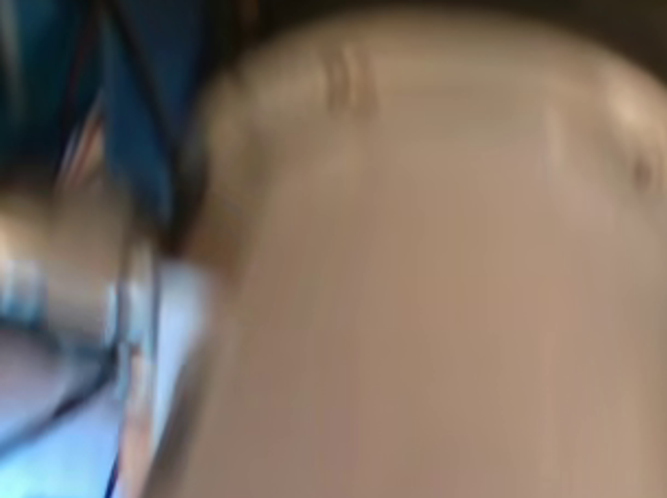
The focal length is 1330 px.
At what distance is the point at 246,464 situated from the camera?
0.18 metres

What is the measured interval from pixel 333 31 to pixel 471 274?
0.05 metres

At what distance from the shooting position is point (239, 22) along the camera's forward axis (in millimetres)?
234

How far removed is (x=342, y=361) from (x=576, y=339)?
36 millimetres

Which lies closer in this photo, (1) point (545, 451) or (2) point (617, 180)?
(1) point (545, 451)

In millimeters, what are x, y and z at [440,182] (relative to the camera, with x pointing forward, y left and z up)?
(210, -17, 11)

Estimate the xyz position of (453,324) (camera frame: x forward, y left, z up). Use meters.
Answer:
(0.189, -0.017, -0.011)

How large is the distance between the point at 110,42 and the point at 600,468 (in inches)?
4.63

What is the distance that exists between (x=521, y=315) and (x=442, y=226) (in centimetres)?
2.0

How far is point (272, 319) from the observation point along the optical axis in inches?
7.79

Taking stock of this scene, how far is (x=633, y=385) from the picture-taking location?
0.20 m

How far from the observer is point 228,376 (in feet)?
0.64

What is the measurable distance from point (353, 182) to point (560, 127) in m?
0.04

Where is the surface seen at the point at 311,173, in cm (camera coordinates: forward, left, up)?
(22.1, 0.4, 1.2)

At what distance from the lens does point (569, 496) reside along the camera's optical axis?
17.4 cm

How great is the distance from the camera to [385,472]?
0.560ft

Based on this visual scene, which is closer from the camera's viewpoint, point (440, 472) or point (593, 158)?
point (440, 472)

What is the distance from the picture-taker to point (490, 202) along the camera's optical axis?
0.21 metres

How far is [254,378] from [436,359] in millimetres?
26

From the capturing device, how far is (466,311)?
191 mm

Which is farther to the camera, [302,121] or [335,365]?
[302,121]
